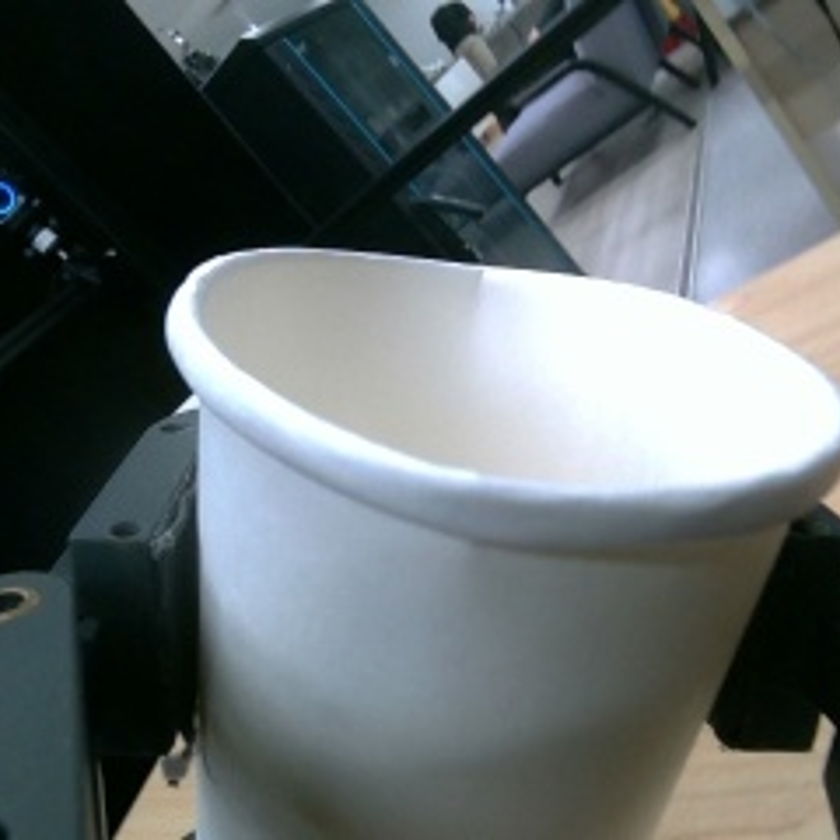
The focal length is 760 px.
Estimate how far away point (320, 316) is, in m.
0.102
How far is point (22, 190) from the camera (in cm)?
138.1
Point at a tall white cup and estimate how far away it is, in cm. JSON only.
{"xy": [519, 453], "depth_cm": 10.8}
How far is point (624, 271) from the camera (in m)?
2.414
